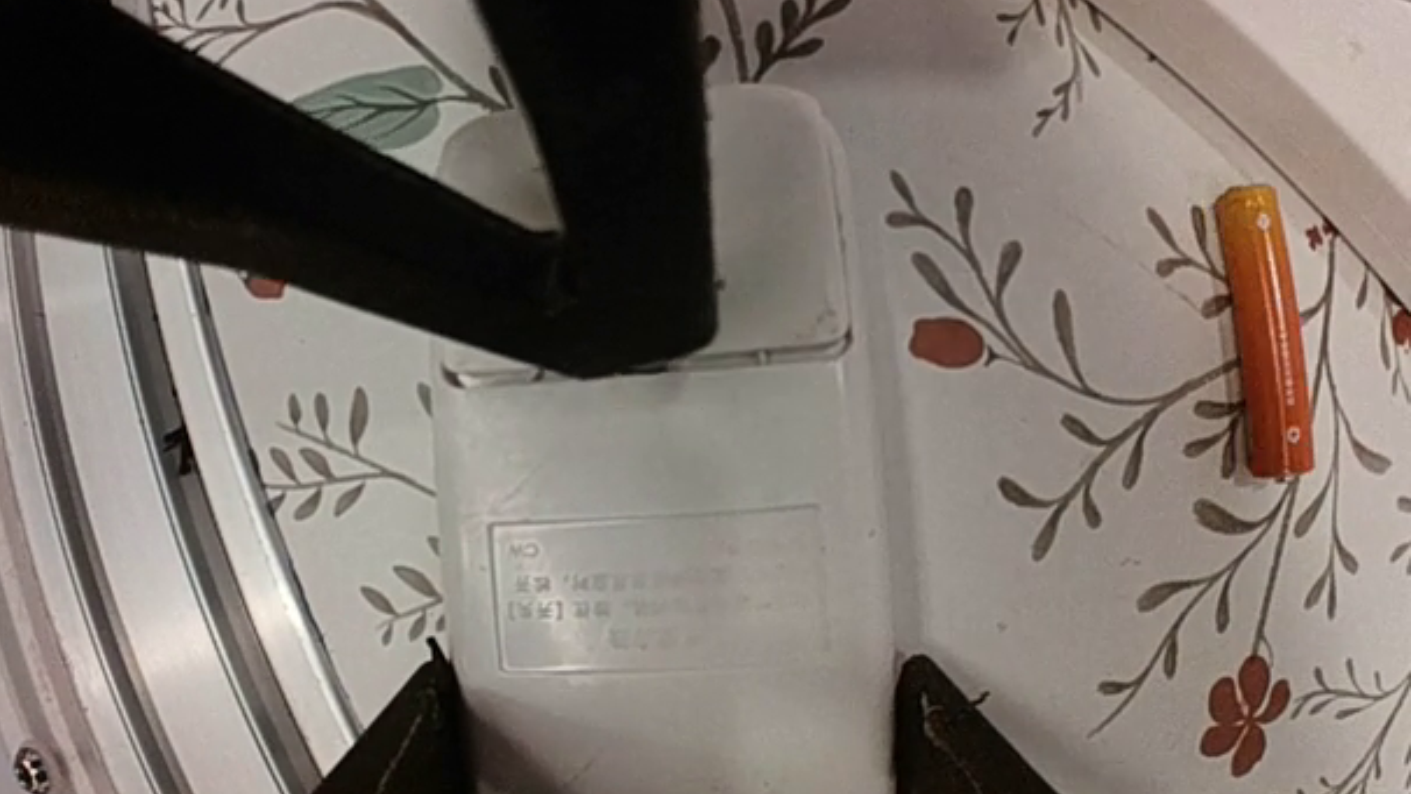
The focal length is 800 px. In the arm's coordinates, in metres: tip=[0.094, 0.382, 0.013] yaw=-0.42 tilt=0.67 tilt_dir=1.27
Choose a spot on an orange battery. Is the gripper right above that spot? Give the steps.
Orange battery: at (1253, 238)
Where the gripper would land: (680, 700)
Error right in the picture ≈ 0.088 m
Error up in the picture ≈ 0.058 m
Picture right, in the arm's axes = (cos(yaw), sin(yaw)) = (cos(-0.42), sin(-0.42)) = (0.913, -0.408)
Picture up, in the arm's axes = (-sin(yaw), cos(yaw)) = (0.408, 0.913)
Move = error right · picture right + error up · picture up = 0.088 · (0.913, -0.408) + 0.058 · (0.408, 0.913) = (0.104, 0.017) m
Target = tip + move = (0.094, 0.382) + (0.104, 0.017) = (0.198, 0.399) m
Distance to move = √(0.104² + 0.017²) = 0.105 m
Lined up (within 0.02 m)? 0.105 ≥ 0.02, so no
